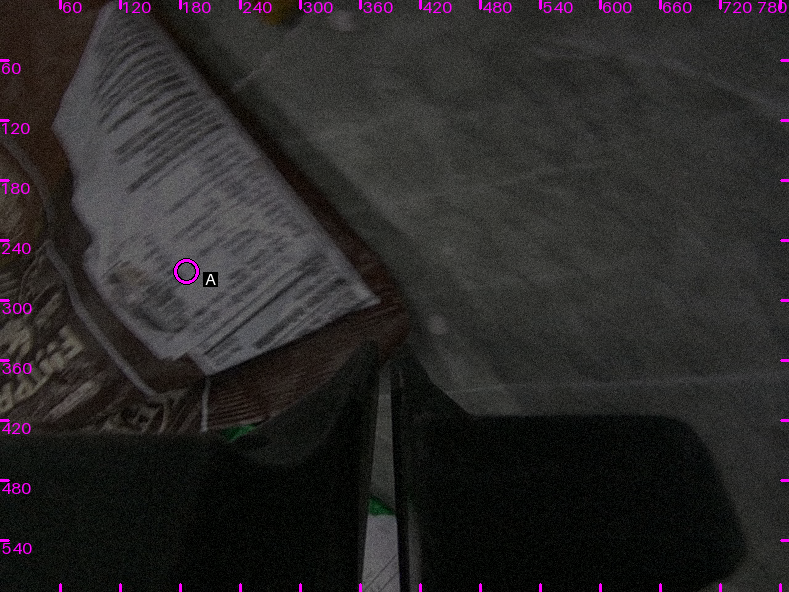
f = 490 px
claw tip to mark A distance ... 75 mm
